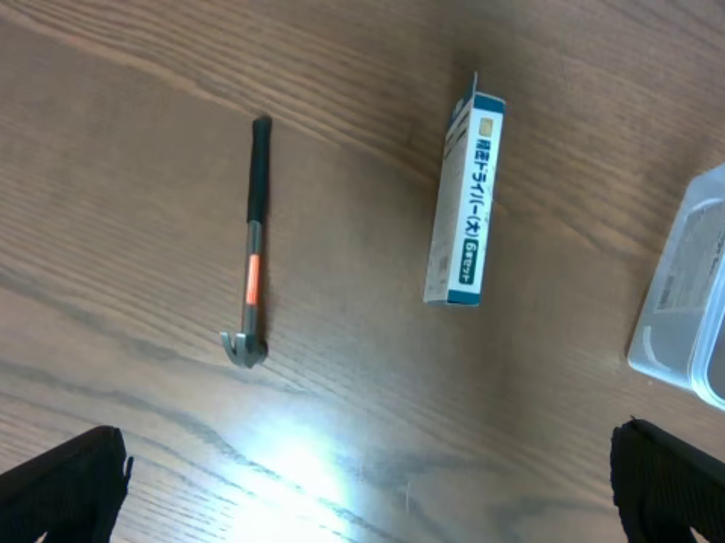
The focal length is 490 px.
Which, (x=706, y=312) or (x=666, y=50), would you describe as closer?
(x=706, y=312)

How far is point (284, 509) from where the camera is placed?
360 millimetres

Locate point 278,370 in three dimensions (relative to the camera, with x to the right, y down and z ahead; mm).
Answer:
(-62, 74, 368)

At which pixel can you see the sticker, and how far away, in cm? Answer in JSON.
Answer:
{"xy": [712, 227], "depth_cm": 32.8}

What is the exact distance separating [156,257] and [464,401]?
257 millimetres

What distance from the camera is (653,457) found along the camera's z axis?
80mm

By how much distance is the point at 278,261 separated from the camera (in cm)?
37.5

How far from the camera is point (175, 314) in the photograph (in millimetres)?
370

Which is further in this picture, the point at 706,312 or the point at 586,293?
the point at 586,293

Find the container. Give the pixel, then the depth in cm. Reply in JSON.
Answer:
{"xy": [677, 315], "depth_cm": 32.4}

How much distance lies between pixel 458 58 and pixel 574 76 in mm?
96

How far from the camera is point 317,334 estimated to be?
1.216 feet

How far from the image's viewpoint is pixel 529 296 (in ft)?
1.232

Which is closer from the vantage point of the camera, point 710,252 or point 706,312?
point 706,312

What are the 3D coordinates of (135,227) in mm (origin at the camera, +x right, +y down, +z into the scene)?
(-173, -34, 376)

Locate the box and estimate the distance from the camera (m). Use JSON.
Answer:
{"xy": [465, 204], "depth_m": 0.302}

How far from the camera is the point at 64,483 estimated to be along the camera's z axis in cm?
7.9

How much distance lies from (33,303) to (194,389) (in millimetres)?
137

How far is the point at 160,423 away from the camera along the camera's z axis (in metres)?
0.364

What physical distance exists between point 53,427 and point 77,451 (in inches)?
13.53
